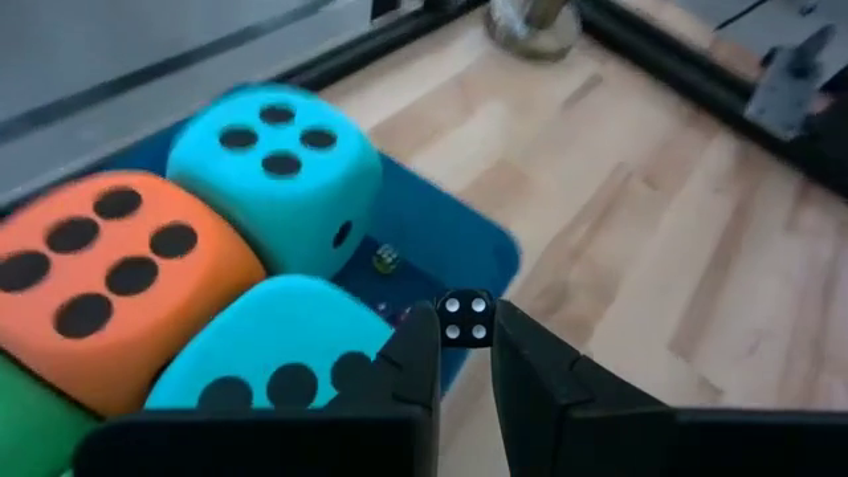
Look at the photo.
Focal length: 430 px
Q1. Point to any foam dice.
A1. (280, 164)

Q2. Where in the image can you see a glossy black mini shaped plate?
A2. glossy black mini shaped plate not visible

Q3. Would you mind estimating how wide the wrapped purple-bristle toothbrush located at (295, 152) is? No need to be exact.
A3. not found

Q4. Give the pixel coordinates of the blue tray.
A4. (457, 245)

Q5. Find a tiny black die. Give the pixel, then the depth in m.
A5. (464, 318), 0.10 metres

